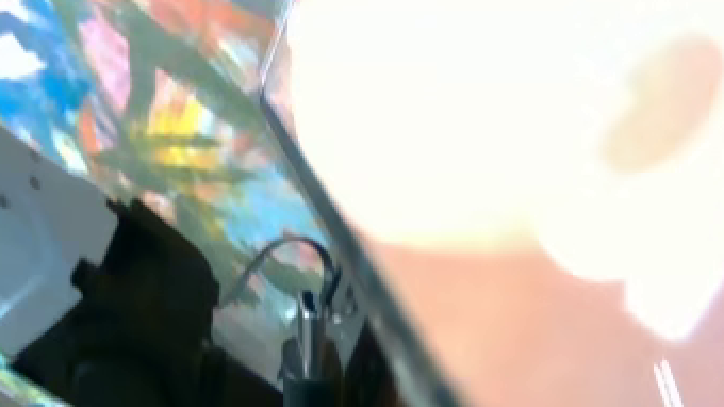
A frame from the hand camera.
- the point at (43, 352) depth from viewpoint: 253 mm
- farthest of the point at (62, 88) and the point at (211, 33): the point at (62, 88)
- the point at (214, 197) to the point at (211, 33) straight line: 388 mm
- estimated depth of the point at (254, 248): 1352 mm
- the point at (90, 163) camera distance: 1326 mm
